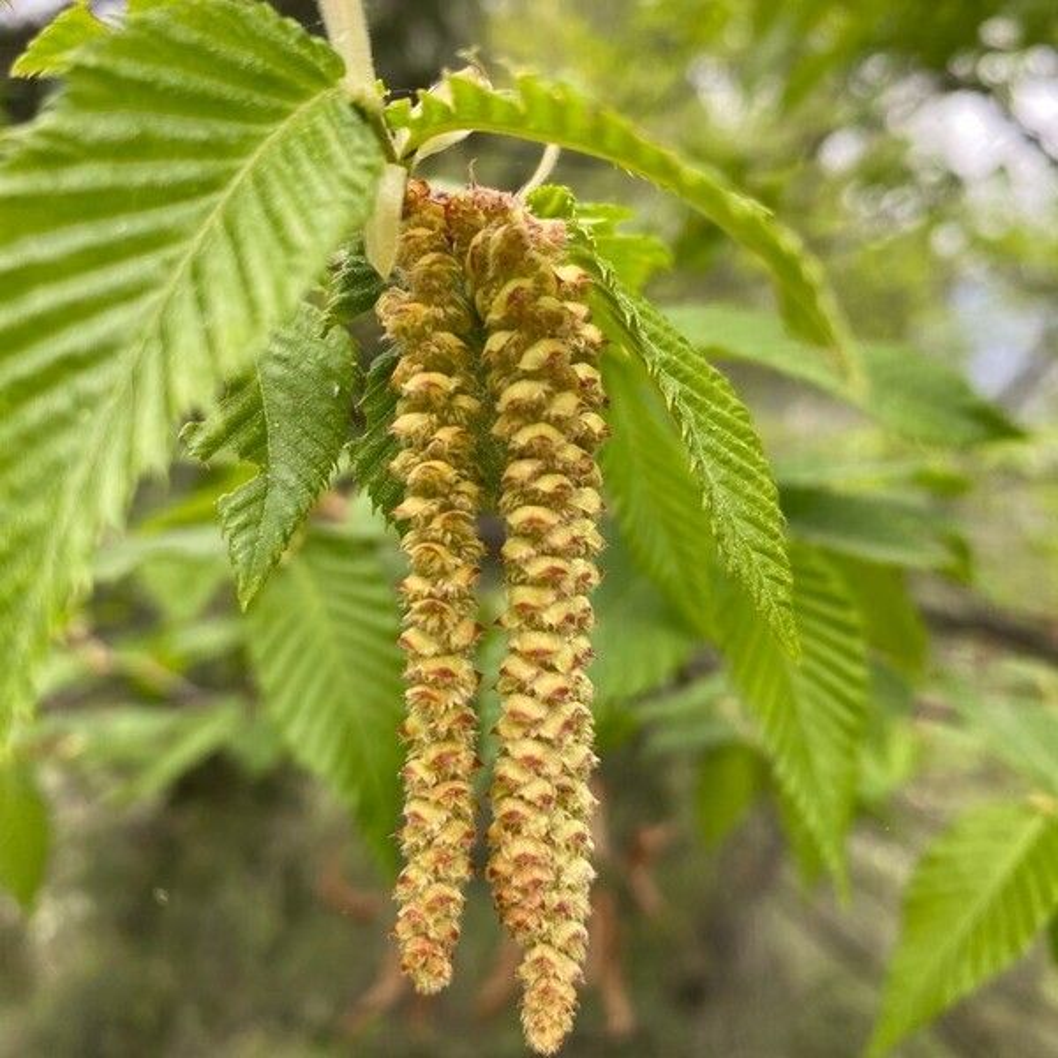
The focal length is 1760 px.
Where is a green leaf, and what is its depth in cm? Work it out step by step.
Pixel: (644, 161)
Edges: (443, 80), (845, 327)
Size in the image = √((845 − 443)² + (327 − 80)²) = 472 px
Physical size ≈ 3.3 cm
Distance from the camera = focal length × physical size / size in the image = 1760 × 3.3 / 472 = 12.3 cm
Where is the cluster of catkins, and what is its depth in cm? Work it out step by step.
Pixel: (547, 436)
Edges: (484, 189), (540, 1050)
Size in the image = √((540 − 484)² + (1050 − 189)²) = 863 px
Physical size ≈ 6.1 cm
Distance from the camera = focal length × physical size / size in the image = 1760 × 6.1 / 863 = 12.4 cm
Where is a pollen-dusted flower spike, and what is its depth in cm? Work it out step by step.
Pixel: (538, 593)
Edges: (510, 198), (552, 1051)
Size in the image = √((552 − 510)² + (1051 − 198)²) = 854 px
Physical size ≈ 6.0 cm
Distance from the camera = focal length × physical size / size in the image = 1760 × 6.0 / 854 = 12.4 cm
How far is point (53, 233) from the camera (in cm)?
10.7
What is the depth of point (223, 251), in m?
0.11
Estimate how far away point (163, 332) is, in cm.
10.7
